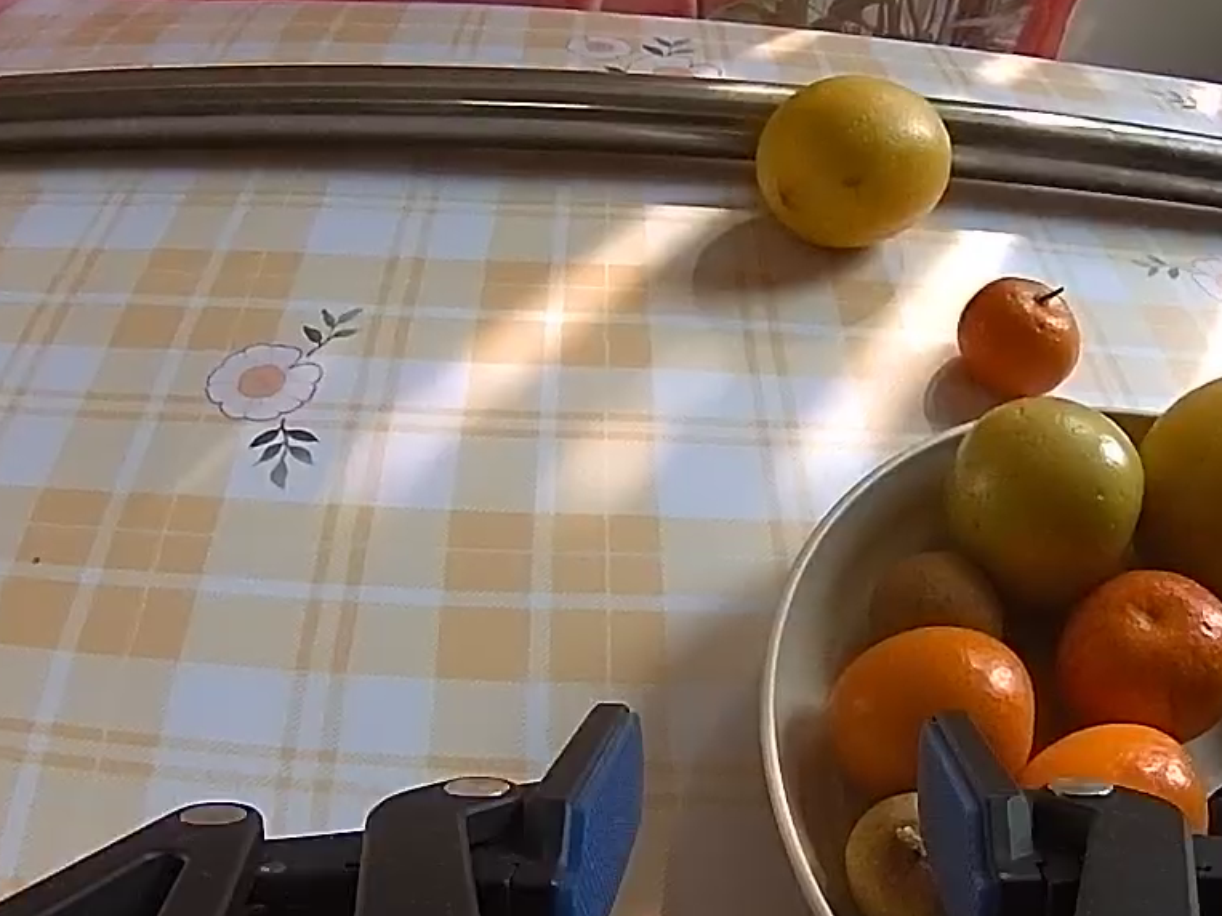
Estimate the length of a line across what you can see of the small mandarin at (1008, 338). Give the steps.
Real span ≈ 3.4 cm
Opposite edges: (957, 348), (1078, 325)
Apparent span = √((1078 - 957)² + (348 - 325)²) = 123 px
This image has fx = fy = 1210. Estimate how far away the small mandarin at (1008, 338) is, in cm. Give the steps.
Depth = focal length · real span / apparent span = 1210 · 3.4 / 123 = 33.4 cm
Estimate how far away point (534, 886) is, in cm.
9.6
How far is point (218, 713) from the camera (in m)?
0.222
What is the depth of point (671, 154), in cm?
40.1
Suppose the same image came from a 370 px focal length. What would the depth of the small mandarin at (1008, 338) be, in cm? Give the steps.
Depth = focal length · real span / apparent span = 370 · 3.4 / 123 = 10.2 cm
